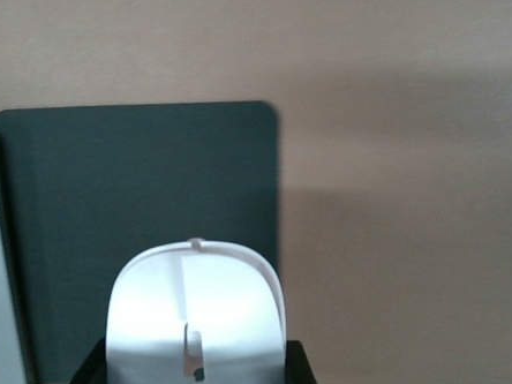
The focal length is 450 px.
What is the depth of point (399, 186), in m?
0.24
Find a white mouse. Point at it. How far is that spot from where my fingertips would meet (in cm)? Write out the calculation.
Where the fingertips would meet: pixel (199, 375), depth ≈ 16.4 cm
White mouse: pixel (196, 325), depth ≈ 14.5 cm
Ahead = object depth - fingertip depth = 14.5 - 16.4 = -1.9 cm
Right of the fingertips ≈ 0.0 cm
Down from the fingertips ≈ -2.4 cm
Straight-line distance = √(ahead² + right² + down²) = √((-1.9)² + 0.0² + (-2.4)²) = 3.1 cm
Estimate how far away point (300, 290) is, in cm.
26.1
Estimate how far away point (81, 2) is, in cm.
22.9
